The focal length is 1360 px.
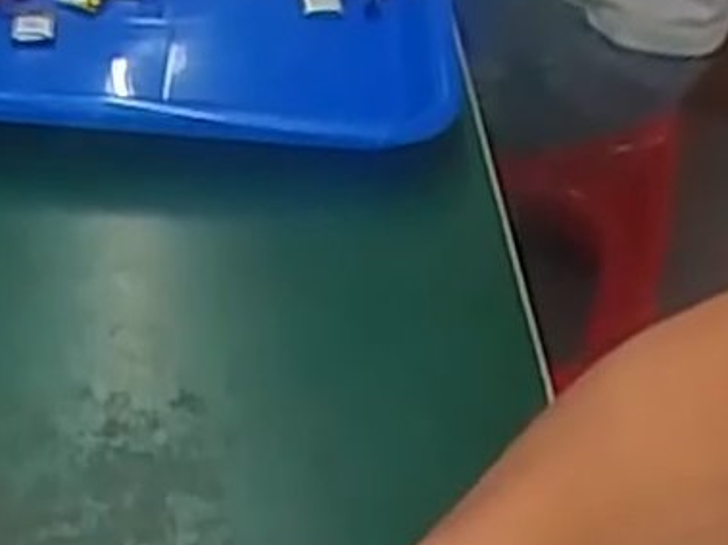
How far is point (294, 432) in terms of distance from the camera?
0.481 meters

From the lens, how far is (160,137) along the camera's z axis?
568mm

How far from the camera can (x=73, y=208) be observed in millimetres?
555

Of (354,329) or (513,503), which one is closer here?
(513,503)

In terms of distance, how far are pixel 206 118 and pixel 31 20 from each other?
0.384 ft

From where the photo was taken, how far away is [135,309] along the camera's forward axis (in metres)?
0.503

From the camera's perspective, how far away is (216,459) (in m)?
0.463

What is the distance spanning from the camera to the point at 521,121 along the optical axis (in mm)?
969

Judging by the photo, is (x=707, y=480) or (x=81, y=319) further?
(x=81, y=319)

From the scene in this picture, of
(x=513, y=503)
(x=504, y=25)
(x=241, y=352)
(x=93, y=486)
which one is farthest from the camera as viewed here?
(x=504, y=25)

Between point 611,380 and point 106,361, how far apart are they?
17.1 centimetres

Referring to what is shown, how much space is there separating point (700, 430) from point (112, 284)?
21.3 centimetres

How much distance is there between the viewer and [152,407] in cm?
47.4

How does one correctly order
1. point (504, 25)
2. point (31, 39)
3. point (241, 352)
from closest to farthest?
point (241, 352) < point (31, 39) < point (504, 25)

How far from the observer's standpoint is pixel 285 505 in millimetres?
456

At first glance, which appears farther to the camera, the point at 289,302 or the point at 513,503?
the point at 289,302

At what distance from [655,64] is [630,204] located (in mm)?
203

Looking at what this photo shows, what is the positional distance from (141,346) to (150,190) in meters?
0.101

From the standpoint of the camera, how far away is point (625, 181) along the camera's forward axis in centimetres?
116.0

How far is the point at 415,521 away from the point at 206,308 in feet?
0.362

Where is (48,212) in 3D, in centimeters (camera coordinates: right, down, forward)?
(-12.9, -2.4, 54.7)

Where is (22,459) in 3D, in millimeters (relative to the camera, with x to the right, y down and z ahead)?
(-115, 64, 453)

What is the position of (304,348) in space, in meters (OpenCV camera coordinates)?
(-0.023, 0.028, 0.507)
